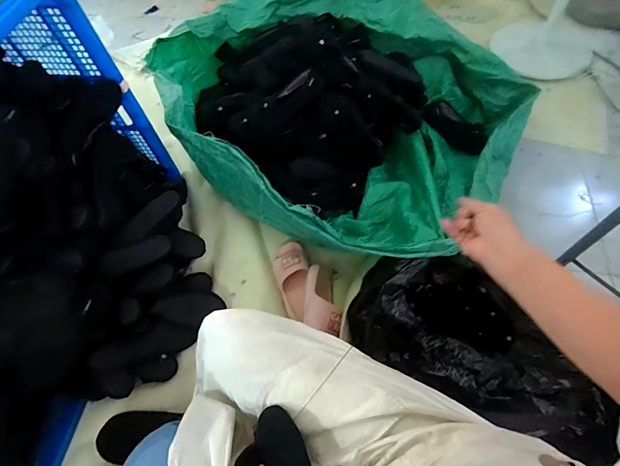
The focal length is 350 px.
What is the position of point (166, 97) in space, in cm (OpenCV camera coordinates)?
(-42.1, -39.9, 102.8)

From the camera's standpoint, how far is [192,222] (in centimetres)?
112.3

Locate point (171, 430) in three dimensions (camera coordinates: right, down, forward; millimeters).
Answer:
(-196, 277, 507)

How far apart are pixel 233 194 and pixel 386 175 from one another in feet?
1.588

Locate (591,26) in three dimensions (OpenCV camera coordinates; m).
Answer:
(1.398, -1.026, 1.739)

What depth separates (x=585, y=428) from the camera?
803 mm

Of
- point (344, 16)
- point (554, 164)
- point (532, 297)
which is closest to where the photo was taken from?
point (532, 297)

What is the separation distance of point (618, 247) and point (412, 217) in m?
0.661

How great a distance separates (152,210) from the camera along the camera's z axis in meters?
0.905

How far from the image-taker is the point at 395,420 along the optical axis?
462 mm

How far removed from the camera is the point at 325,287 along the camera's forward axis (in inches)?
38.45

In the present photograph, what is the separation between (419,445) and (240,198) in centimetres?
76.0

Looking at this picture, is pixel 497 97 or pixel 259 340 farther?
pixel 497 97

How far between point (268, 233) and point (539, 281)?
2.652 ft

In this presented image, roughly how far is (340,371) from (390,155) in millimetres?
834

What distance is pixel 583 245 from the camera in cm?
86.9

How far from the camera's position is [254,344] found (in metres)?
0.513

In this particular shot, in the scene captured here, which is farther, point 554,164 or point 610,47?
point 610,47

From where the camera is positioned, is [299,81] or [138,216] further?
[299,81]

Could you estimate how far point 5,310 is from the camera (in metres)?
0.782

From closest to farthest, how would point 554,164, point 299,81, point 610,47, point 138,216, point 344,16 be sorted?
point 138,216, point 299,81, point 554,164, point 344,16, point 610,47

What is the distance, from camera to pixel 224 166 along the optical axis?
980 mm

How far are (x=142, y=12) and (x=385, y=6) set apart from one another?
1367mm
